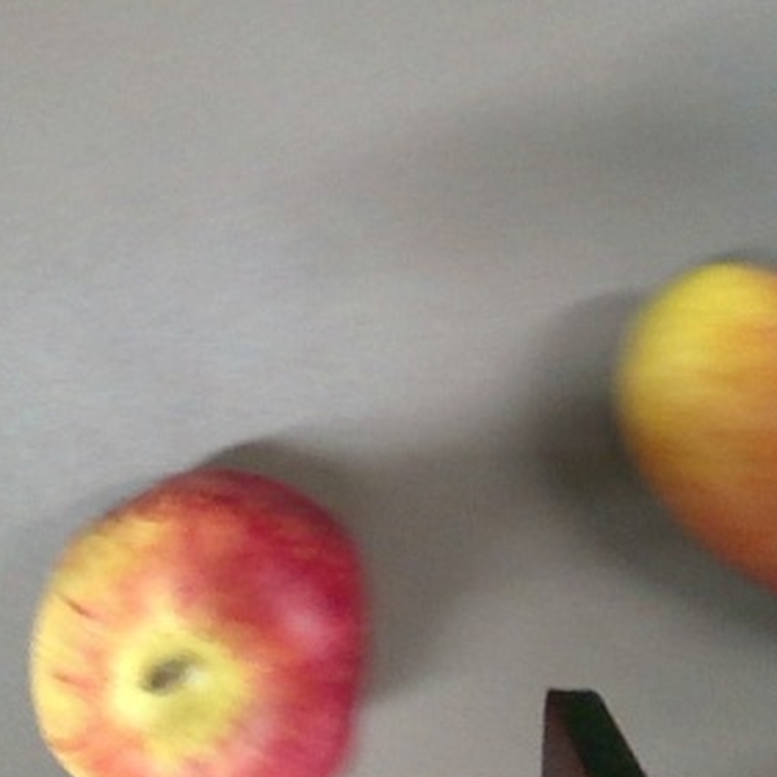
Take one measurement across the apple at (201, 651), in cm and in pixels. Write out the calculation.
Real span ≈ 6.4 cm
Edges: (37, 624), (364, 679)
Span in pixels = √((364 − 37)² + (679 − 624)²) = 332 px
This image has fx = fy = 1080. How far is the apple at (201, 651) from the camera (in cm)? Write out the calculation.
Depth = focal length × real span / span in pixels = 1080 × 6.4 / 332 = 20.8 cm
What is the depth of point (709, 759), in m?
0.249
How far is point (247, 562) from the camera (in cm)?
20.2
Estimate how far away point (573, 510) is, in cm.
25.0
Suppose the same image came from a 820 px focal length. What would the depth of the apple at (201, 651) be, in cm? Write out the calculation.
Depth = focal length × real span / span in pixels = 820 × 6.4 / 332 = 15.8 cm
